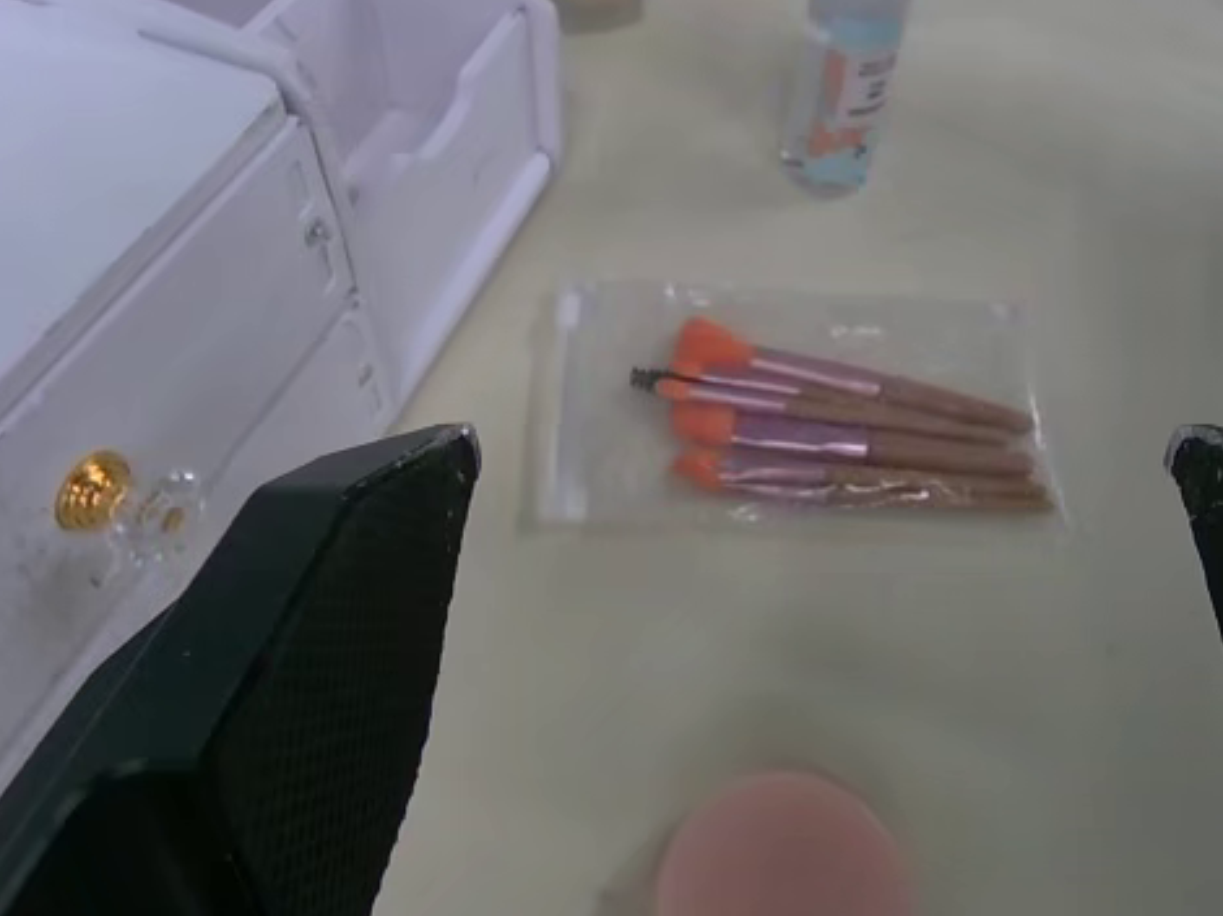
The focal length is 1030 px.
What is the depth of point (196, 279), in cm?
18.0
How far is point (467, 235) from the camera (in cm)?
30.3
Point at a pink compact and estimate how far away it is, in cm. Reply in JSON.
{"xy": [735, 891], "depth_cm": 21.9}
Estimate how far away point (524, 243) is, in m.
0.35
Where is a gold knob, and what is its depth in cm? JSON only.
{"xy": [97, 485], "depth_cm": 16.6}
